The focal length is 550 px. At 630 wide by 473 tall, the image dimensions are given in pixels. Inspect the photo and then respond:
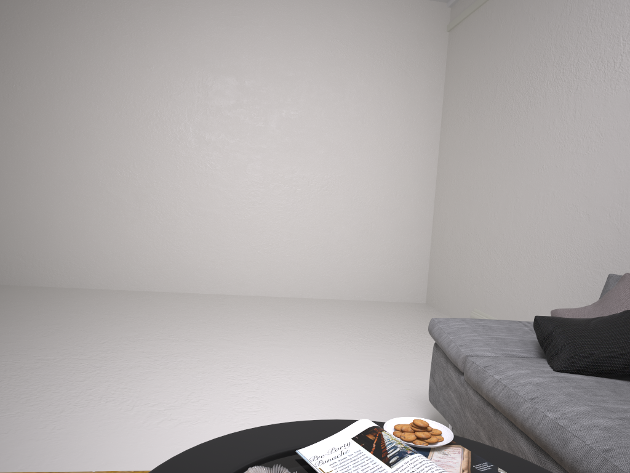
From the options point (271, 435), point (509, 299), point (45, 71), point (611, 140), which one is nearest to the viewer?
point (271, 435)

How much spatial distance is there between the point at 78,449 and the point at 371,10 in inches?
195

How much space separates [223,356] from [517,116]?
282 cm

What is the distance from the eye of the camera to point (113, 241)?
536cm

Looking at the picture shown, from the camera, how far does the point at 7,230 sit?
5.19 m

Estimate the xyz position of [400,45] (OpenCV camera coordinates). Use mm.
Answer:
(664, -2011, 5719)

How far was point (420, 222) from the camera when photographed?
19.3 ft

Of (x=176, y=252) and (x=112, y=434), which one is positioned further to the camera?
(x=176, y=252)

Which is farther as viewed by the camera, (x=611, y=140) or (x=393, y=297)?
(x=393, y=297)

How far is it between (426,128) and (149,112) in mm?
2842

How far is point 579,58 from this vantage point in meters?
3.47

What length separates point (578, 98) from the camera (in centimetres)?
346

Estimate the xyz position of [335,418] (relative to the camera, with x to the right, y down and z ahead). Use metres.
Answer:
(-0.01, 0.85, 2.56)

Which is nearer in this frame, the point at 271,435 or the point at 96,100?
the point at 271,435

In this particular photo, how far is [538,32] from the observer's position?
400cm

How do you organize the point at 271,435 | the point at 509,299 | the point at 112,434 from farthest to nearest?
1. the point at 509,299
2. the point at 112,434
3. the point at 271,435

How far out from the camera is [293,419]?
8.25ft

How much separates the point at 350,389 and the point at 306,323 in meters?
1.58

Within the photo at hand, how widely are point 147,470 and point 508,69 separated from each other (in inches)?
153

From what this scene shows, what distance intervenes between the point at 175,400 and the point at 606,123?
2.81 meters

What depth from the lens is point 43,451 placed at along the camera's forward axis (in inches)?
80.1

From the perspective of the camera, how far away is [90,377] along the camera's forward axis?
287cm

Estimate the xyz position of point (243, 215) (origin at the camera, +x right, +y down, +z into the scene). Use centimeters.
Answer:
(-95, -22, 556)
